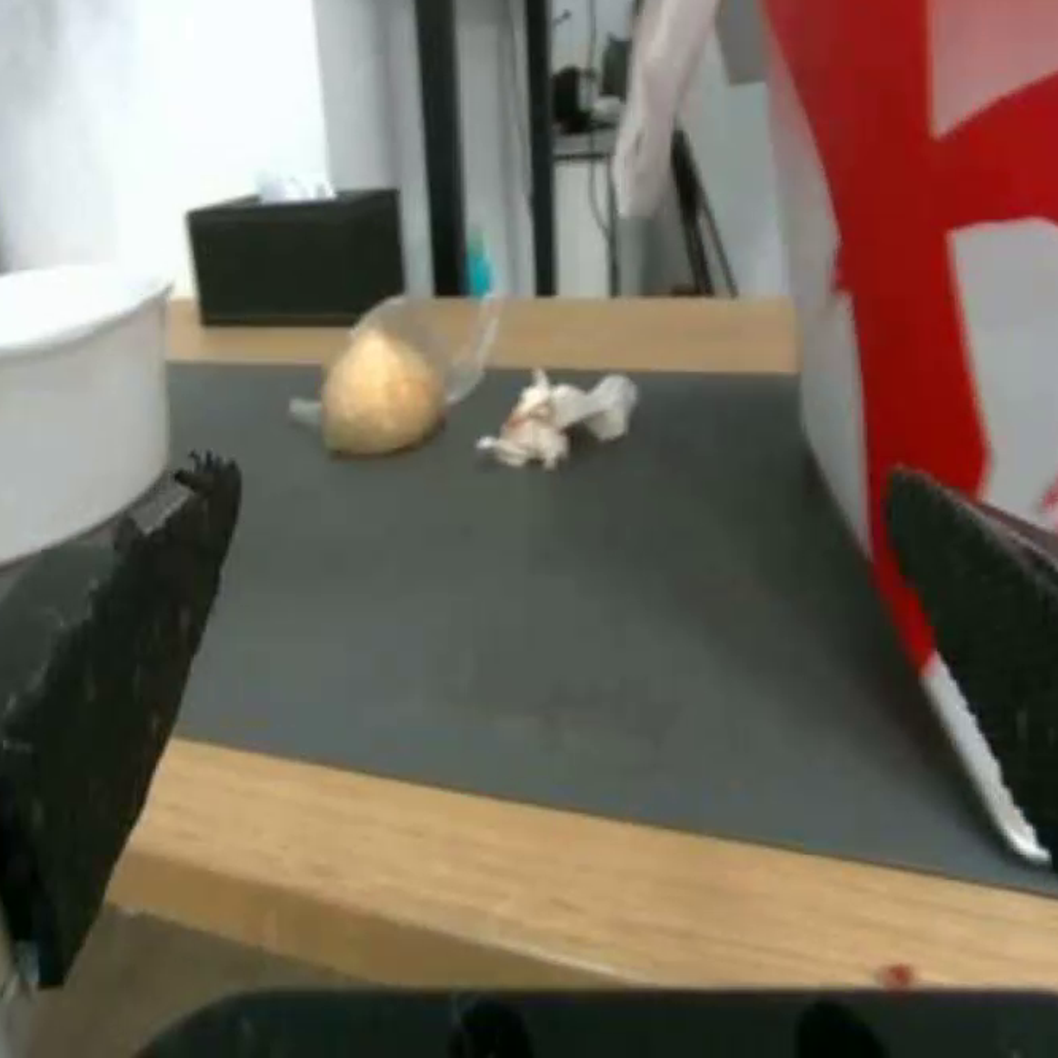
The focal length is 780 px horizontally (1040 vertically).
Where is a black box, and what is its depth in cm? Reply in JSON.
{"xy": [294, 261], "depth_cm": 81.6}
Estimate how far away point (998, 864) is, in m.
0.23
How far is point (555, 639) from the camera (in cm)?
34.0
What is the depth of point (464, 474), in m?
0.48
